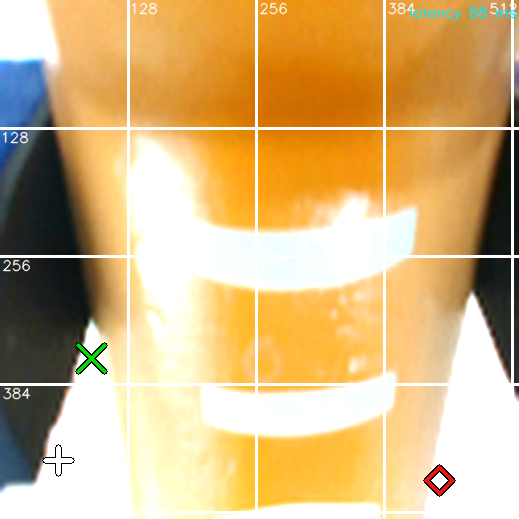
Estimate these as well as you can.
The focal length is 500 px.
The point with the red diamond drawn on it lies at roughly 44.7 cm from the camera.
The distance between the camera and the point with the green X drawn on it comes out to 36.5 cm.
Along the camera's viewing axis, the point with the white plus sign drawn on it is 42.0 cm out.
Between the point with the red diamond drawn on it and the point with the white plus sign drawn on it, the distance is 32.8 cm.
